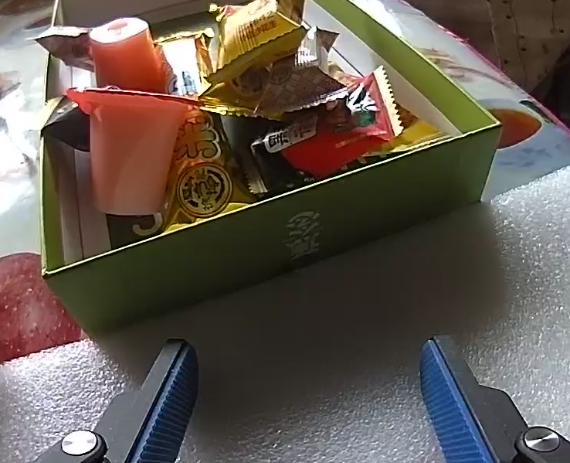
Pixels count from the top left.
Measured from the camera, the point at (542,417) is 10.7 centimetres away.
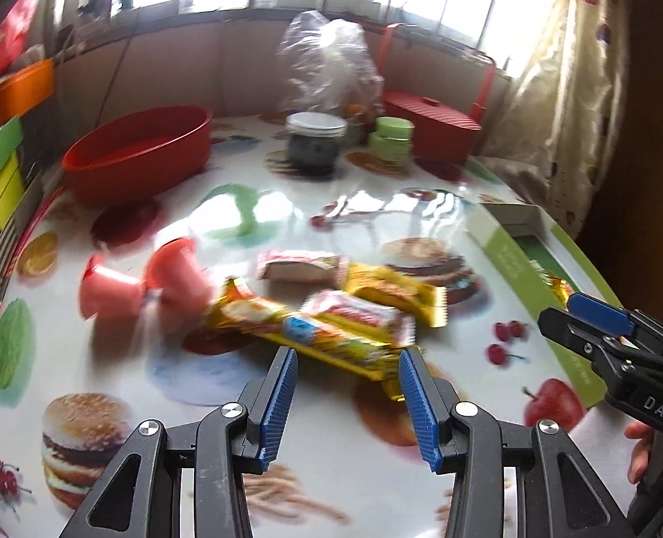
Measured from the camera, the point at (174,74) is 38.3 centimetres away.
